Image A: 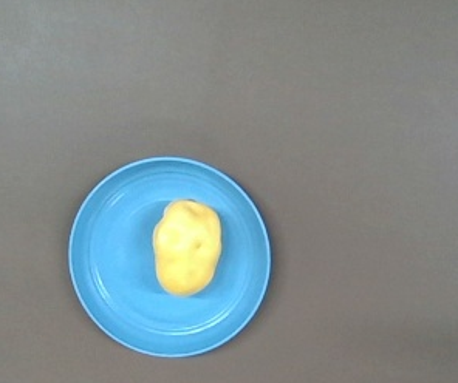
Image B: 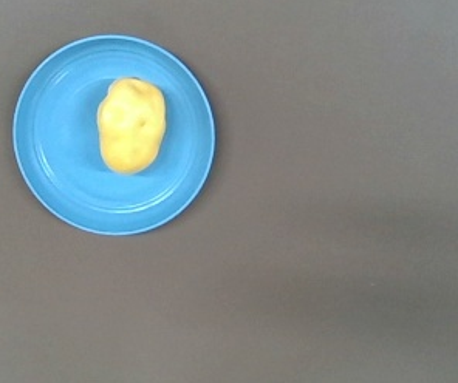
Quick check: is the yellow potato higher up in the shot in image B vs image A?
yes
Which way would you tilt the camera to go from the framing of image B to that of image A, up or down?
up
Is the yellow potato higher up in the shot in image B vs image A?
yes
